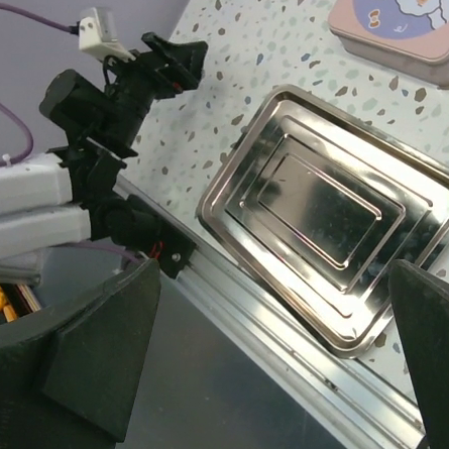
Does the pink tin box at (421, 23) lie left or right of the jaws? Right.
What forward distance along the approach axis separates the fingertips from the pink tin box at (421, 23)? 38.2 centimeters.
